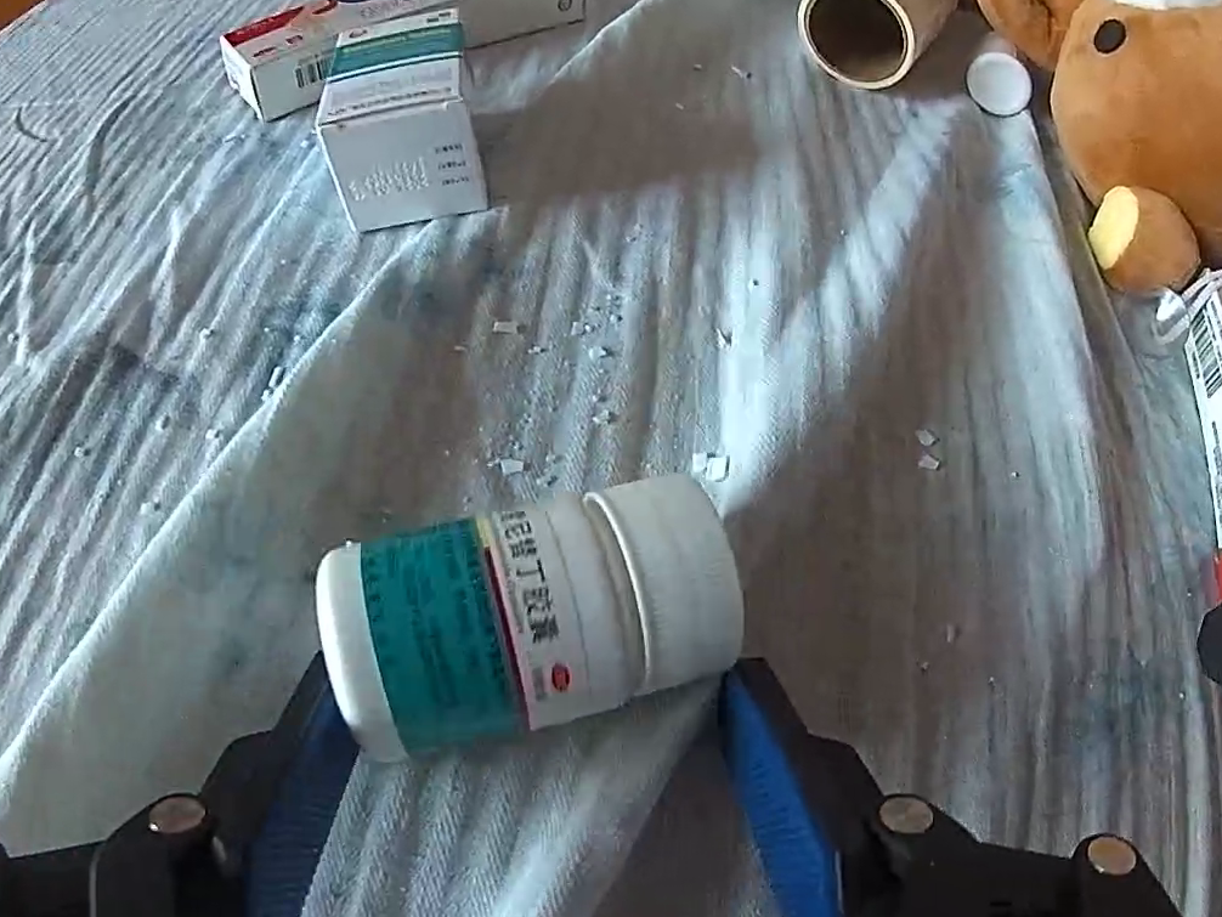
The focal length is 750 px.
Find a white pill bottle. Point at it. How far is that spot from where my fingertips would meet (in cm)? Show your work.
Where the fingertips would meet: at (530, 672), depth ≈ 13.1 cm
White pill bottle: at (505, 623), depth ≈ 9.6 cm
Forward = object depth − fingertip depth = 9.6 − 13.1 = -3.5 cm
Right of the fingertips ≈ -0.3 cm
Down from the fingertips ≈ -1.6 cm
Distance = √(forward² + right² + down²) = √((-3.5)² + (-0.3)² + (-1.6)²) = 3.9 cm
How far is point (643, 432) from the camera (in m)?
0.146
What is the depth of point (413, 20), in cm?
17.7
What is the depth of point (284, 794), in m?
0.080
